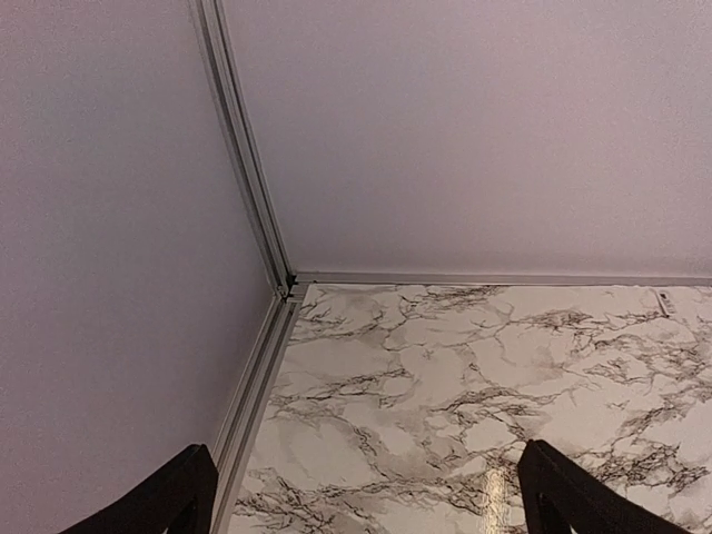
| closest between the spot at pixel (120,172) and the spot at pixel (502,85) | The spot at pixel (120,172) |
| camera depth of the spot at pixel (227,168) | 49.7 cm |
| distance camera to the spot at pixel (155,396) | 32.7 cm |
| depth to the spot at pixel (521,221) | 51.7 cm |
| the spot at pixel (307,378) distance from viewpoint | 46.4 cm |
